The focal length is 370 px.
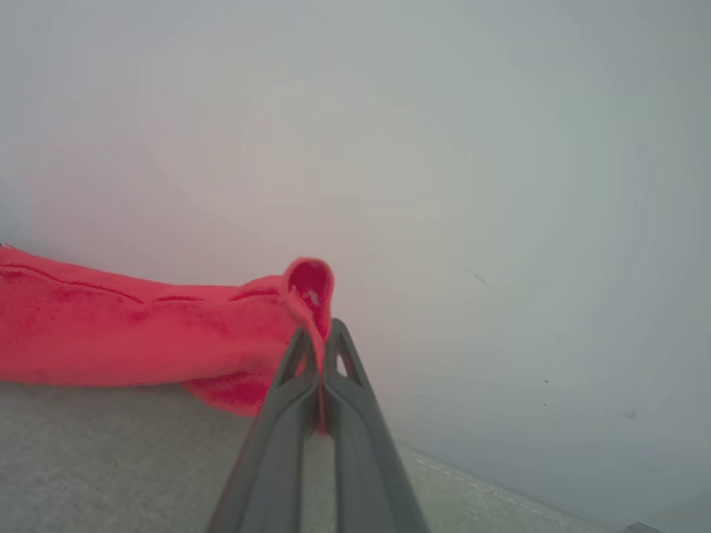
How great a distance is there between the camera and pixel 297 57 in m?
0.189

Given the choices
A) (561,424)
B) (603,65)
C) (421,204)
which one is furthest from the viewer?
(561,424)

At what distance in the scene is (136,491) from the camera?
134 mm

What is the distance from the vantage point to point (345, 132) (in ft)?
0.673

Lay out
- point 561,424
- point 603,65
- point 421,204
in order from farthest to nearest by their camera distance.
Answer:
1. point 561,424
2. point 421,204
3. point 603,65

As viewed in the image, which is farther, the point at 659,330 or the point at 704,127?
the point at 659,330

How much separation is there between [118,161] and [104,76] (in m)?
0.057

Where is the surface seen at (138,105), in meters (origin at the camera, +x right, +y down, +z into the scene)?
(-0.140, -0.105, 0.221)

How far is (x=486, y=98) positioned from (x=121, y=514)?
0.780ft

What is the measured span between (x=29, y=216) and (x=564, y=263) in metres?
0.425

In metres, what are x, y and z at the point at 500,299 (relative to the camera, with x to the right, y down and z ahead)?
(0.091, 0.021, 0.243)

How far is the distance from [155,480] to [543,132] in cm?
23.5

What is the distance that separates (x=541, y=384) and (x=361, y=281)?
0.149 meters

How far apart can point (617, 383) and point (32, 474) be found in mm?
327

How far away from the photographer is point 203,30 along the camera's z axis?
0.189 meters

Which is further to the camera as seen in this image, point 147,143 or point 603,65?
point 147,143

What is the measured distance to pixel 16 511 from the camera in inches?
4.44

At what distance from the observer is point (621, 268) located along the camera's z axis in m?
0.215

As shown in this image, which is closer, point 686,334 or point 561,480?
point 686,334

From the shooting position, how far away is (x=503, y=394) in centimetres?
28.8

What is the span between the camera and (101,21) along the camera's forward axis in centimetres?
19.6

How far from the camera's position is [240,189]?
9.41 inches

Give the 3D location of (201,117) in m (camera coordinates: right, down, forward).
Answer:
(-0.095, -0.093, 0.217)
